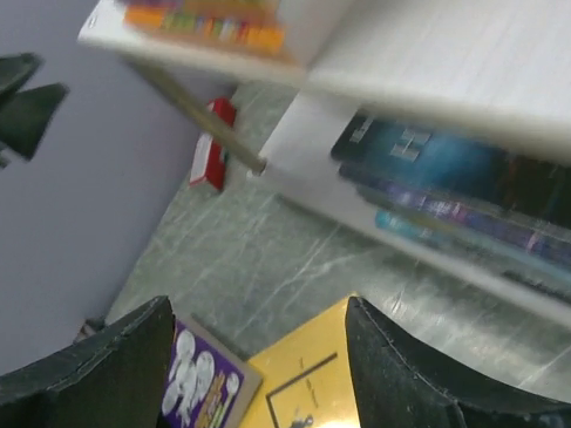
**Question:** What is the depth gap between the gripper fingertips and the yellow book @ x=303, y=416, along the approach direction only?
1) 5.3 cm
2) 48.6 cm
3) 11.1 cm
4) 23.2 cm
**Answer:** 3) 11.1 cm

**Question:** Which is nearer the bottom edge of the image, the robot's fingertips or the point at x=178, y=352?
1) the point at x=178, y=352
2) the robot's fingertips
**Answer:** 1) the point at x=178, y=352

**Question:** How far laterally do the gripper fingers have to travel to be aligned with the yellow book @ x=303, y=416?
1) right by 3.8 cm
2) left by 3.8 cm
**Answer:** 1) right by 3.8 cm

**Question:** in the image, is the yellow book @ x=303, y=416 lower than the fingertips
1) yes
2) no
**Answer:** 1) yes

